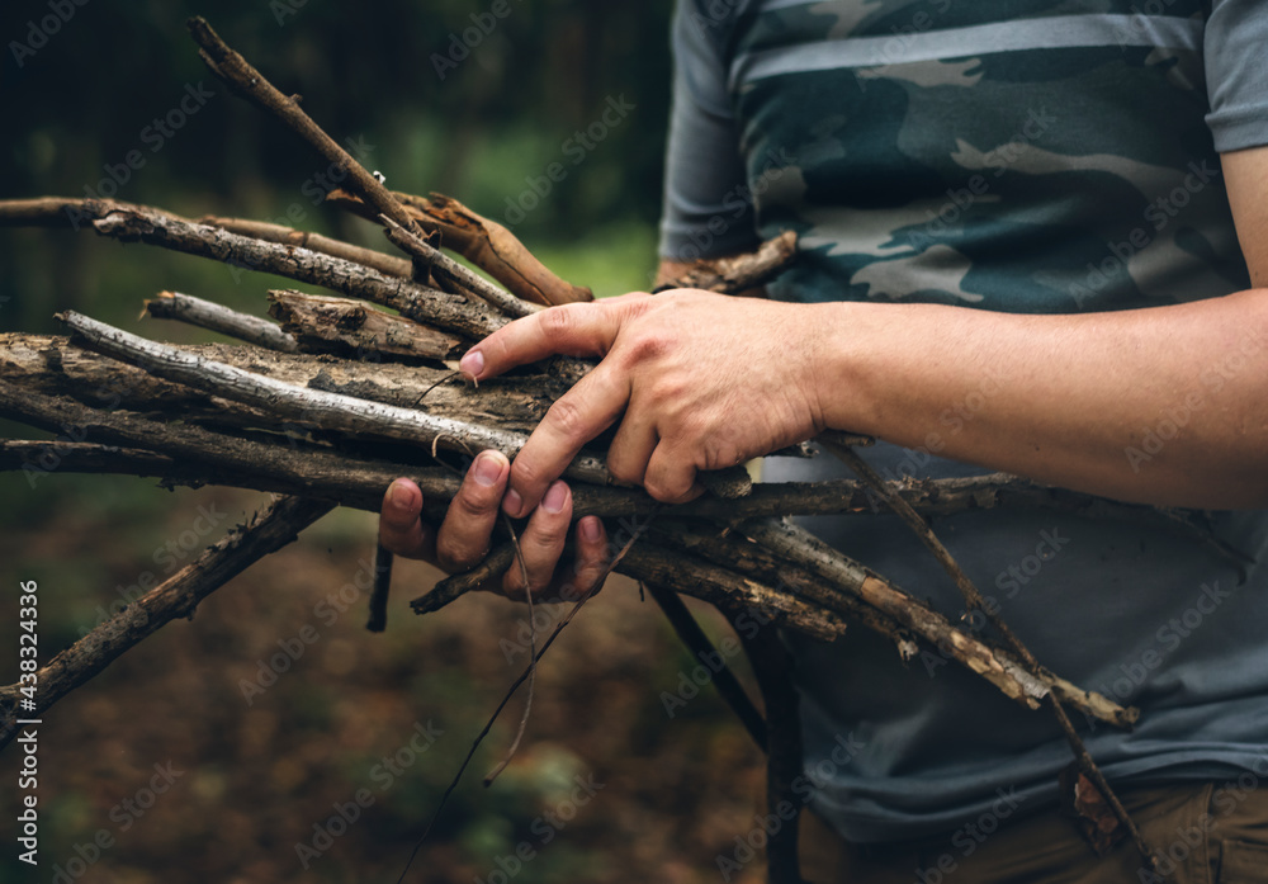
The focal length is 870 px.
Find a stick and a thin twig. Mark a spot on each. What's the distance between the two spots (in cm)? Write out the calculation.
Stick: pixel (931, 622), depth ~ 43.9 cm
Thin twig: pixel (292, 118), depth ~ 41.2 cm
Gap in the image plane ~ 39.6 cm
Depth gap = 43.9 - 41.2 = 2.7 cm
Straight-line distance = sqrt(gap in the image plane**2 + depth gap**2) = sqrt(39.6**2 + 2.7**2) = 39.7 cm
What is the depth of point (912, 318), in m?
0.376
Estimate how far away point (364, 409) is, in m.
0.388
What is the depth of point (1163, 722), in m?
0.431
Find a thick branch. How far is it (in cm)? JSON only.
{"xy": [308, 398], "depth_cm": 38.1}
